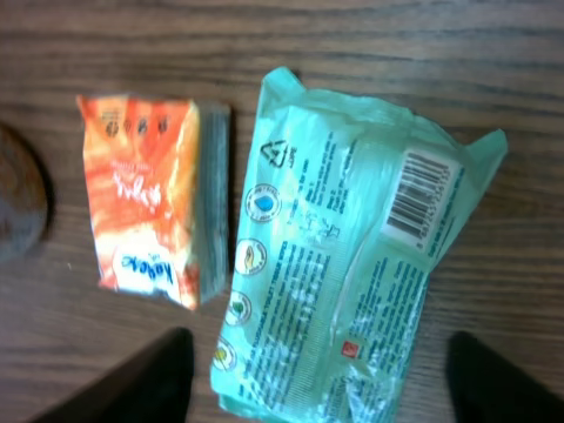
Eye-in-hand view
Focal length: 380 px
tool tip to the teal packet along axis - 40 mm.
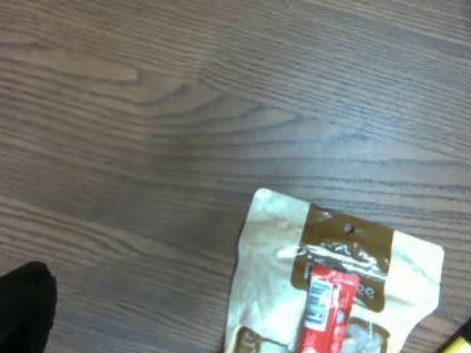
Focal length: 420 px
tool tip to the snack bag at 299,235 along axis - 181 mm.
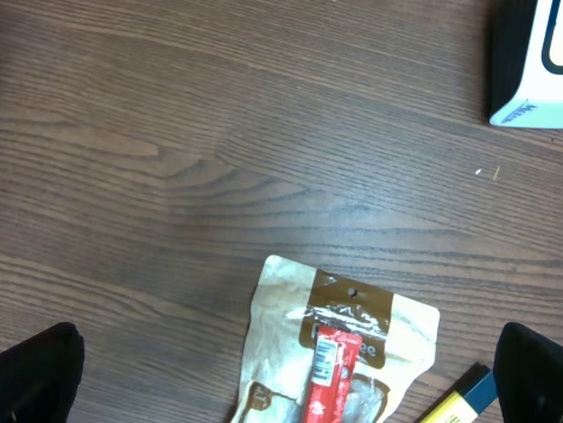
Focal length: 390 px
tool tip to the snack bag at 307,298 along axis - 181 mm.
